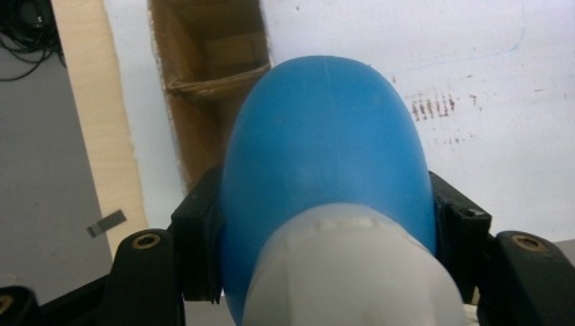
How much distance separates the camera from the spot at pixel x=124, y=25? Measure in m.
0.438 meters.

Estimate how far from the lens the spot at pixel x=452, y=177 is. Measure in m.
0.449 meters.

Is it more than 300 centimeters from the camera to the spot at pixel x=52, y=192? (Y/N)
N.

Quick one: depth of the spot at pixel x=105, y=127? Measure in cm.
46.3 centimeters.

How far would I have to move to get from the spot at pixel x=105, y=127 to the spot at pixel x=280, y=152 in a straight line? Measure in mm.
484 millimeters.

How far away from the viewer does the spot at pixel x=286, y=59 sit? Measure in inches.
17.0 inches.

